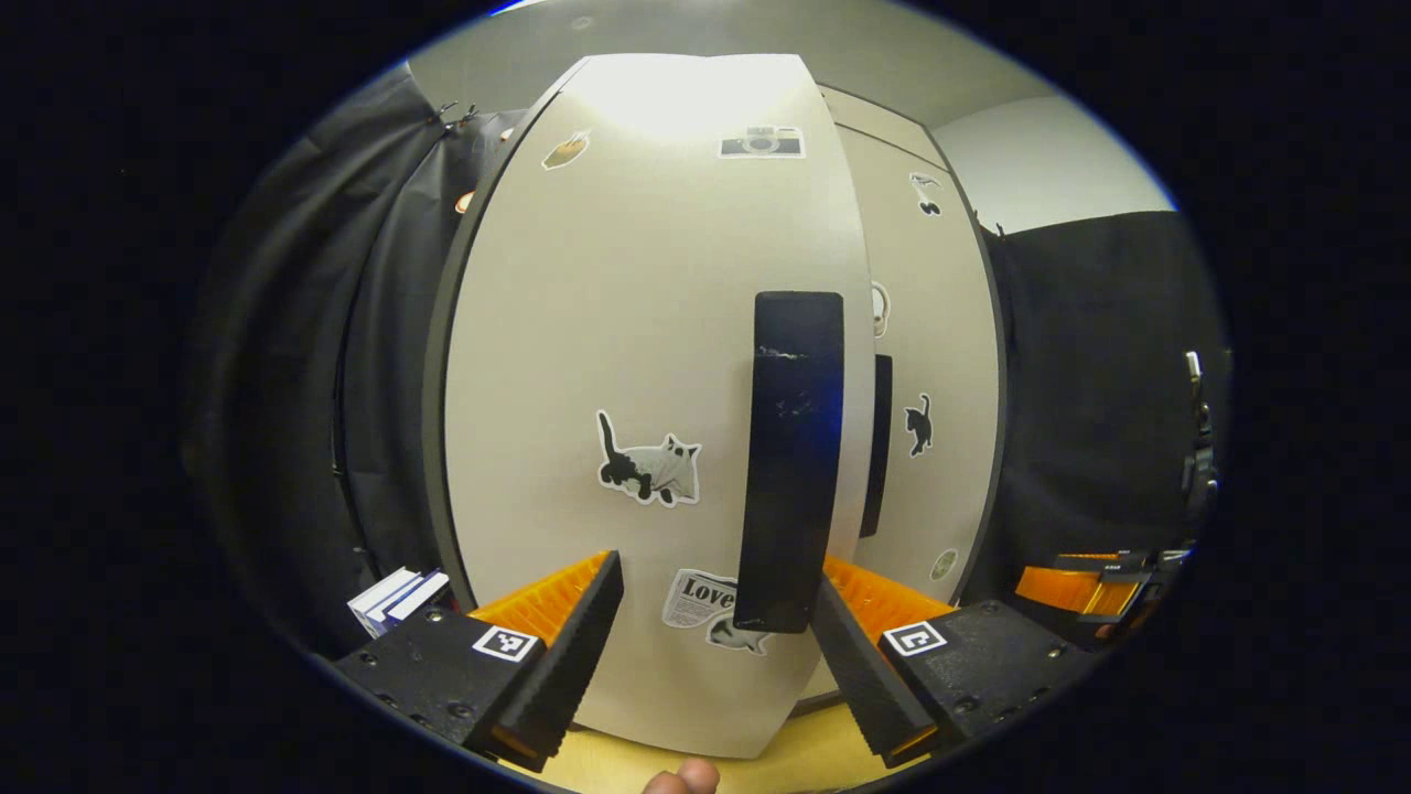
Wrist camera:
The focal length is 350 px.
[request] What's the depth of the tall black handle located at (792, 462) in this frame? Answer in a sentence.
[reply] The z-distance from the camera to the tall black handle located at (792, 462) is 11.2 cm.
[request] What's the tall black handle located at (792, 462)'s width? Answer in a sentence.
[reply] A gripper closing on the tall black handle located at (792, 462) needs an opening of about 3.0 cm.
